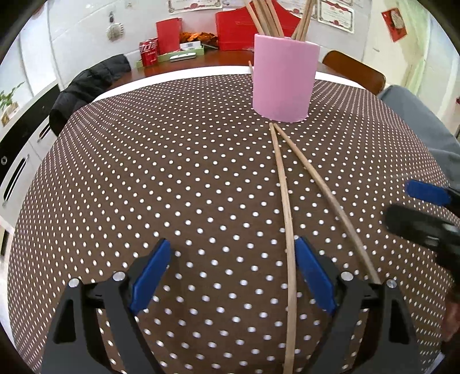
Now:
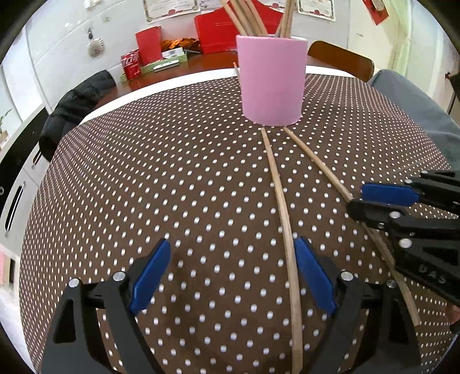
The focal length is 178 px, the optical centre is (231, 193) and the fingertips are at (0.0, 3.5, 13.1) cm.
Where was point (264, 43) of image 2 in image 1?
[278, 44]
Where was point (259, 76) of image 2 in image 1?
[271, 73]
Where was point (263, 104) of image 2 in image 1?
[272, 101]
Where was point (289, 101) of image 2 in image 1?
[297, 101]
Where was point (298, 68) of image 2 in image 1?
[308, 72]
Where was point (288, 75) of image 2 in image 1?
[298, 77]
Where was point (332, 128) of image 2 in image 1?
[335, 130]
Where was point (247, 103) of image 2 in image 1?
[257, 98]
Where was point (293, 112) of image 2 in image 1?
[300, 111]
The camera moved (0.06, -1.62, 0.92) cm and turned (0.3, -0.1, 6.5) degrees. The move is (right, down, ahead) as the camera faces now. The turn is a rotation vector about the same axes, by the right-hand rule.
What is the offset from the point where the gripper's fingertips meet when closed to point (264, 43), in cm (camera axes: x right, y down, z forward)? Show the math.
In image 1: (278, 44)
Lens distortion: too large to triangulate
Estimated depth ~ 12.3 cm
Right of the camera ~ 3.1 cm
Down from the camera ~ -14.3 cm
From the fingertips = (right, down, depth) - fingertips = (3.1, -14.3, 12.3) - (0.0, 3.5, 13.1) = (3.1, -17.8, -0.8) cm
Would the fingertips close on that exact spot? no
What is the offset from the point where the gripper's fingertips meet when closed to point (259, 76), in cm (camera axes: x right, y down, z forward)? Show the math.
In image 1: (271, 73)
Lens distortion: too large to triangulate
Estimated depth ~ 15.8 cm
Right of the camera ~ 2.9 cm
Down from the camera ~ -12.5 cm
From the fingertips = (right, down, depth) - fingertips = (2.9, -12.5, 15.8) - (0.0, 3.5, 13.1) = (2.9, -16.0, 2.7) cm
Would the fingertips close on that exact spot? no
